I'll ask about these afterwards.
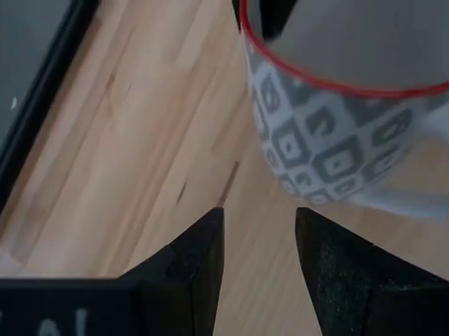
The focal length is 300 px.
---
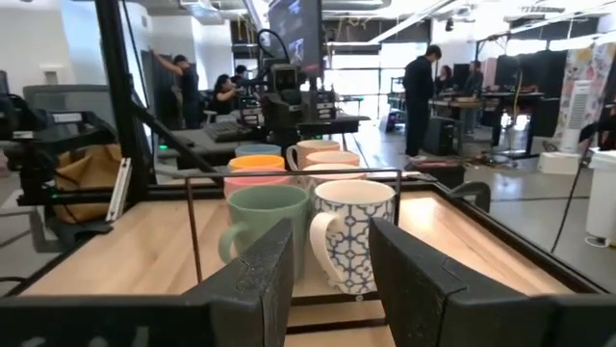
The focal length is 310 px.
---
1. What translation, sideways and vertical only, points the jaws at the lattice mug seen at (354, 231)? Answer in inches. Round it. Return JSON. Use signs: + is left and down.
{"left_in": -1, "down_in": 4}
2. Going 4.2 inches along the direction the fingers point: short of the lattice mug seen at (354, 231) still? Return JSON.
{"estimate": true}
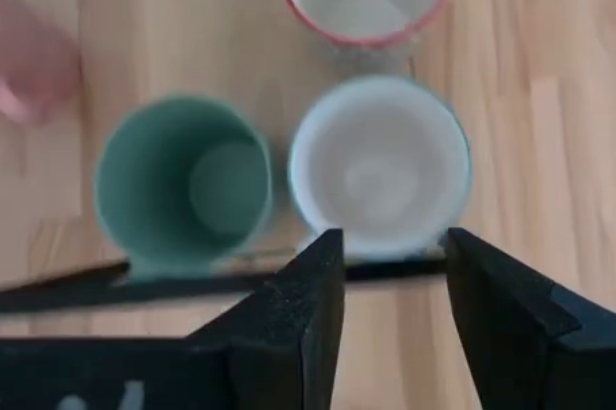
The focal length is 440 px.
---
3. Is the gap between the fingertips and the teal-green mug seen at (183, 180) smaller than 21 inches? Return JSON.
{"estimate": true}
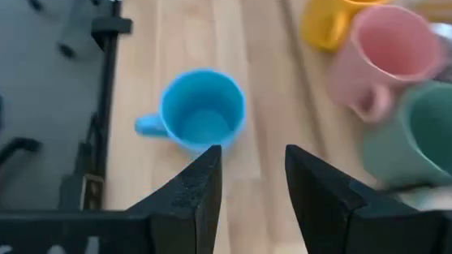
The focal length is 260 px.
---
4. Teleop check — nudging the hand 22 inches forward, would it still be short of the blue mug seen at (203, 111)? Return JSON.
{"estimate": false}
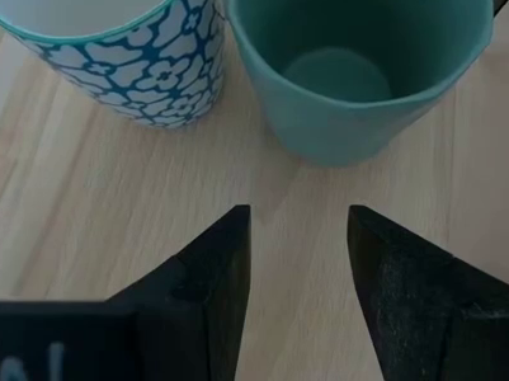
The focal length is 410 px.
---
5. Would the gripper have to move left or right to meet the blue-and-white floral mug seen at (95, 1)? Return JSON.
{"estimate": "left"}
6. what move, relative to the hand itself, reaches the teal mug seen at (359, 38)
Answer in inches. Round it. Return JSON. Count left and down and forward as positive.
{"left_in": -2, "down_in": -2, "forward_in": 5}
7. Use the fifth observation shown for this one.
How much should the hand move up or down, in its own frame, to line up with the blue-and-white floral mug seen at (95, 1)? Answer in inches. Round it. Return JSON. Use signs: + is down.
{"down_in": -2}
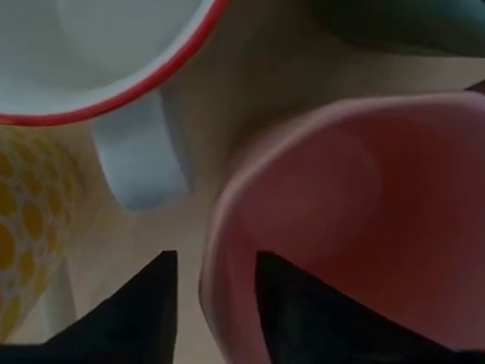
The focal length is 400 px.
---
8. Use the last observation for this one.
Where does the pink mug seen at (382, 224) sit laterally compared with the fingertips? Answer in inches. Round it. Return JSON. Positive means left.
{"left_in": -3}
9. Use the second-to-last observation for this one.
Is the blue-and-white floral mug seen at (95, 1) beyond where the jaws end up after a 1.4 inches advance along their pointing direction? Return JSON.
{"estimate": true}
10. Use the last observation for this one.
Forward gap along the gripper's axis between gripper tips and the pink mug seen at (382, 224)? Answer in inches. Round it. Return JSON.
{"estimate_in": 2}
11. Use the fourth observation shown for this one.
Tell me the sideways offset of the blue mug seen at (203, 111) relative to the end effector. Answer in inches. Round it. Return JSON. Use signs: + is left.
{"left_in": 2}
